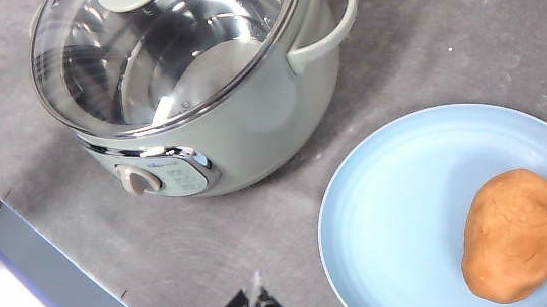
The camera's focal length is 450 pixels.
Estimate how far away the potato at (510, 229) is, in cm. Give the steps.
True size ≈ 8.6 cm
Edges: (510, 171), (510, 302)
Size in pixels = 302 − 171 = 131 px
Distance from the camera = focal length × true size / size in pixels = 450 × 8.6 / 131 = 29.5 cm
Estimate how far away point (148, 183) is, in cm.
38.2
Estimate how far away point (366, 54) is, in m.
0.437
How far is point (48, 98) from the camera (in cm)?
36.0
